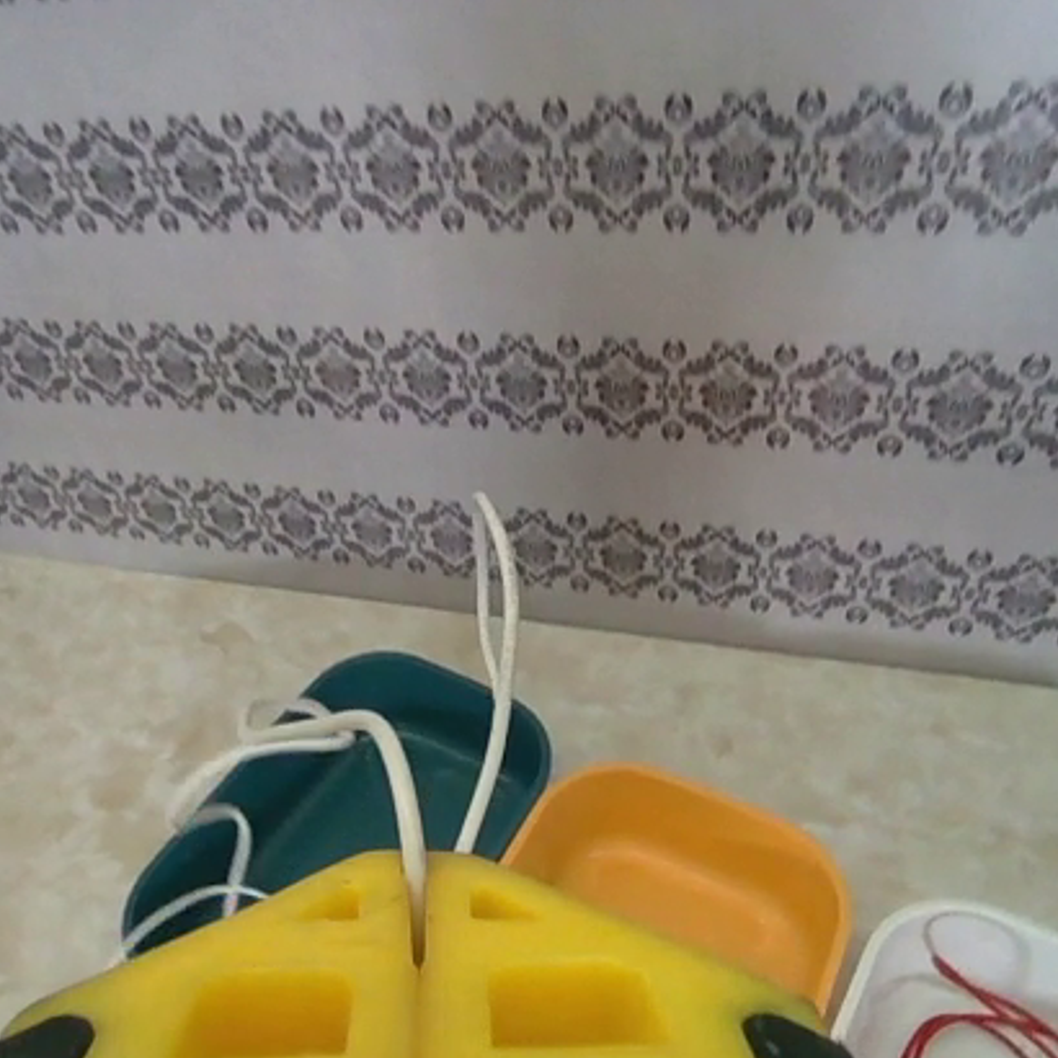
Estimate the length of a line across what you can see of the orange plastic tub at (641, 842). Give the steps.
True size ≈ 16.0 cm
Opposite edges: (546, 797), (846, 934)
Apparent size = √((846 - 546)² + (934 - 797)²) = 330 px
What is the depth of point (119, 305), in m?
0.67
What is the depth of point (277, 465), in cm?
72.3
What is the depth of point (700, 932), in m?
0.55
